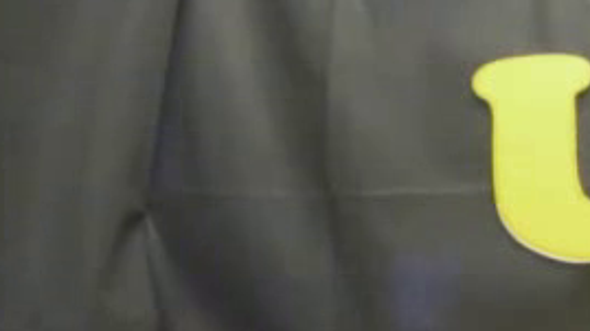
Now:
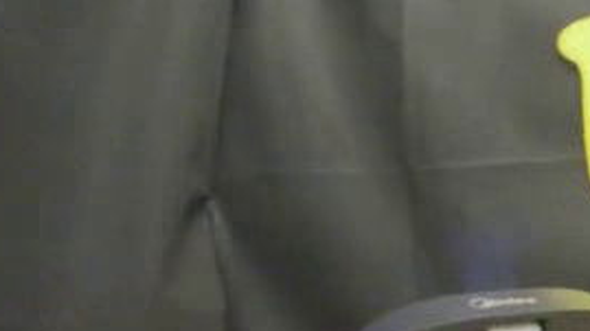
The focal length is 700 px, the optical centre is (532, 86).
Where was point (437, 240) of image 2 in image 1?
[357, 261]
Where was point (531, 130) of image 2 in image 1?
[446, 163]
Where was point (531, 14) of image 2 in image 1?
[451, 53]
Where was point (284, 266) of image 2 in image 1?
[212, 282]
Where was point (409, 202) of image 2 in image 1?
[329, 226]
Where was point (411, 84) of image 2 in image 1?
[335, 115]
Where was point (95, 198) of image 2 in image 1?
[40, 212]
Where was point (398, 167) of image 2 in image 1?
[320, 193]
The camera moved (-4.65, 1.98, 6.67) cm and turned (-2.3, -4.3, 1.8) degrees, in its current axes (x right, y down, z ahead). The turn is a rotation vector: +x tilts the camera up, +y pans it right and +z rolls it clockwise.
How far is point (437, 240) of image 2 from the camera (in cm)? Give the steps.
In image 1: (357, 261)
Lens distortion: too large to triangulate
Depth by eye ≈ 90.5 cm
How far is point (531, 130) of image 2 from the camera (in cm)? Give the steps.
In image 1: (446, 163)
Lens distortion: too large to triangulate
Depth by eye ≈ 91.6 cm
